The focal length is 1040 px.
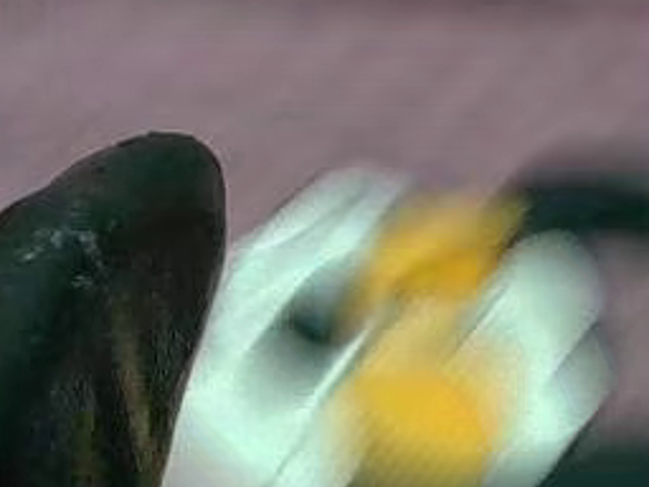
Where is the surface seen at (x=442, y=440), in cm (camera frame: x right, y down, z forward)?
(2.3, 3.8, 20.5)

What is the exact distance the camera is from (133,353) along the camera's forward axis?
0.274ft

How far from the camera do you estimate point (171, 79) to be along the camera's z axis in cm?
28.7

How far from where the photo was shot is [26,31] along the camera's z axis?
0.307 meters

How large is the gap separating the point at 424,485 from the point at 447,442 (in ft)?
0.033

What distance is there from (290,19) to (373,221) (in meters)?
0.087

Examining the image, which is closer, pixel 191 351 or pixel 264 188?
pixel 191 351

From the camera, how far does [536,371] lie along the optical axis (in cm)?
21.3

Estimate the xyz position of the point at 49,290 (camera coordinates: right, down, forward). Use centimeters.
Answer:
(-1.8, 0.3, 7.3)

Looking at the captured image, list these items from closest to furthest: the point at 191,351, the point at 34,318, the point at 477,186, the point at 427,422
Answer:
the point at 34,318
the point at 191,351
the point at 427,422
the point at 477,186

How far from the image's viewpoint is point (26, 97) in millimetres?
288

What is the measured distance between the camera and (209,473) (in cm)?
20.5

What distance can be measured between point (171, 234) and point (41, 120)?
0.202 meters

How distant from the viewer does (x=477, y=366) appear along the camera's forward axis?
216mm

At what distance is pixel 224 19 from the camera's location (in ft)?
0.995

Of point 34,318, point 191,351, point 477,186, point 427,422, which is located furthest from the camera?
point 477,186

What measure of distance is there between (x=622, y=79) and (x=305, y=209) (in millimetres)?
95

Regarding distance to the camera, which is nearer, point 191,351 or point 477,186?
point 191,351

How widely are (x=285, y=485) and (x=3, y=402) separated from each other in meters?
0.141

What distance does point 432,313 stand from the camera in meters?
0.226

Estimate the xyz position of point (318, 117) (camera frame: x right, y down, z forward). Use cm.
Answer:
(-0.1, -3.3, 27.2)

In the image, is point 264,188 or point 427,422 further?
point 264,188

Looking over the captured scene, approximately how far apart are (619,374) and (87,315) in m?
0.157
